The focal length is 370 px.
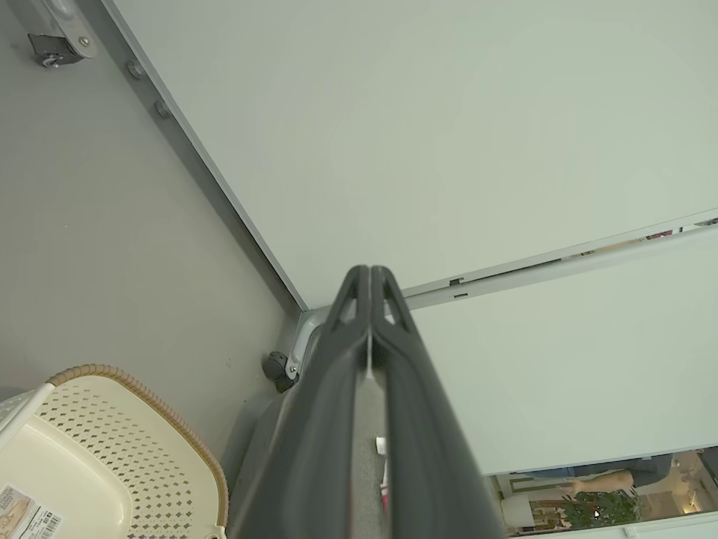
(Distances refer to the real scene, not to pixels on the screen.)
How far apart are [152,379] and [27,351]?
0.190 metres

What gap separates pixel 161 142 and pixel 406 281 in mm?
623

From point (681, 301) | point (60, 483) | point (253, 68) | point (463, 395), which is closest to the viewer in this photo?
point (60, 483)

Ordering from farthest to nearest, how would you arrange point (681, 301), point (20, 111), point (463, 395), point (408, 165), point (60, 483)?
point (463, 395) → point (681, 301) → point (408, 165) → point (20, 111) → point (60, 483)

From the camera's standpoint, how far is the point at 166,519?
0.488 metres

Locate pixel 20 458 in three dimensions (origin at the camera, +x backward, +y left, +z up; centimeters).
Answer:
(-39.5, 38.0, -21.3)

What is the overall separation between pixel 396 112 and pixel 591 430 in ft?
3.946

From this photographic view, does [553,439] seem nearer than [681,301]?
No

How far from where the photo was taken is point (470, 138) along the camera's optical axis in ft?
2.286

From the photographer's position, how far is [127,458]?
1.541ft

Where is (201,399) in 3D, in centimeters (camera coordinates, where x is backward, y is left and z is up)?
(-68.2, 29.1, -24.1)

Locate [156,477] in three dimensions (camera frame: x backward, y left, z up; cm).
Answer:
(-48.7, 27.0, -27.8)

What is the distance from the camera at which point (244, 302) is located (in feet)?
2.891

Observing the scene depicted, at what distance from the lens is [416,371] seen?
0.072m

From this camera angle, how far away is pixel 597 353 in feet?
3.290

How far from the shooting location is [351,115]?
26.95 inches

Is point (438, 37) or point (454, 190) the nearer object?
point (438, 37)

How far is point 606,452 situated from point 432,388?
1588mm

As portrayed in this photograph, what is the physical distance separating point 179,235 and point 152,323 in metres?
0.195

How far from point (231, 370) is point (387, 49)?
2.269 ft

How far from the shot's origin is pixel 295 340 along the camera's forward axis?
3.232 ft

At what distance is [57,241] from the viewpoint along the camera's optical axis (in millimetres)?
507

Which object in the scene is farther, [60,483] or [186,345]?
[186,345]
